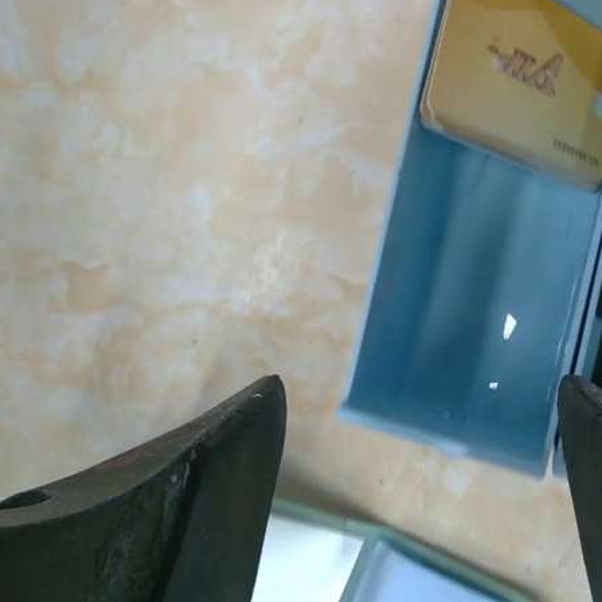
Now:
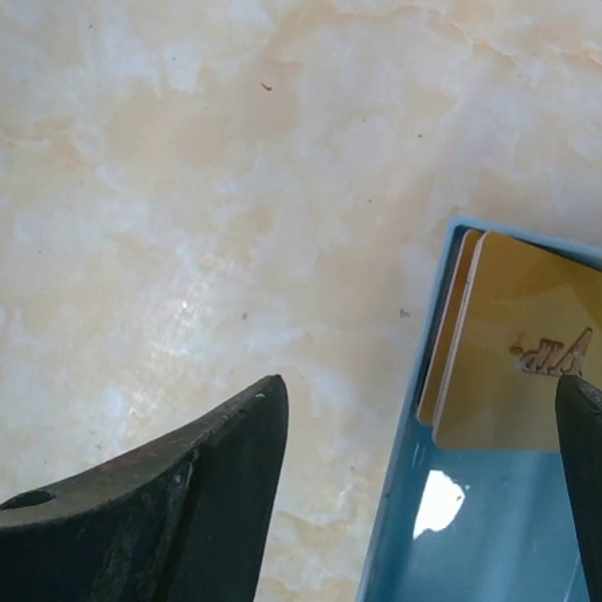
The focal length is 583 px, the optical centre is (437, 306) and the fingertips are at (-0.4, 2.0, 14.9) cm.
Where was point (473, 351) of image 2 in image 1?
[455, 44]
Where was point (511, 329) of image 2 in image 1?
[487, 32]
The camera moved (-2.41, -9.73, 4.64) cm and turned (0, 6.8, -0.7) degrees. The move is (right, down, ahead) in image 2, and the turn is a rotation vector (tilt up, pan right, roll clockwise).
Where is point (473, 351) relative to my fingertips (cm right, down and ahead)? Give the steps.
Match in image 1: (455, 44)
Lens distortion: small
Corrected for the turn = (455, 44) rotated by (0, -6.8, 0.7) degrees = (389, 43)
Parallax in y = 43 - 351 = -308 px
Pixels from centre = 43 - 306 = -263 px
Depth = (focal length * move down - pixels from centre * move ahead) / parallax = (583 * (-9.73) - (-263) * 4.64) / (-308) = (-5672.59 - (-1220.32)) / (-308) = -4452.27 / (-308) = 14.5 cm
Right of the camera = (x - centre x) * depth / focal length = (473 - 437) * 14.5 / 583 = 0.9 cm
Down from the camera = (y - centre y) * depth / focal length = (351 - 306) * 14.5 / 583 = 1.1 cm
Offset = (right, down, depth) - fingertips = (0.9, 1.1, 14.5) - (-0.4, 2.0, 14.9) = (1.3, -0.9, -0.4) cm
Is that point where the fingertips would close? yes
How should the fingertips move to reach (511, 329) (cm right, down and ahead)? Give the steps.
Match in image 1: (487, 32)
Lens distortion: small
Corrected for the turn = (487, 32) rotated by (0, -6.8, 0.7) degrees = (421, 33)
Parallax in y = 33 - 329 = -296 px
Pixels from centre = 33 - 306 = -273 px
Depth = (focal length * move down - pixels from centre * move ahead) / parallax = (583 * (-9.73) - (-273) * 4.64) / (-296) = (-5672.59 - (-1266.72)) / (-296) = -4405.87 / (-296) = 14.9 cm
Right of the camera = (x - centre x) * depth / focal length = (511 - 437) * 14.9 / 583 = 1.9 cm
Down from the camera = (y - centre y) * depth / focal length = (329 - 306) * 14.9 / 583 = 0.6 cm
Offset = (right, down, depth) - fingertips = (1.9, 0.6, 14.9) - (-0.4, 2.0, 14.9) = (2.3, -1.4, 0.0) cm
Is that point where the fingertips would close? maybe
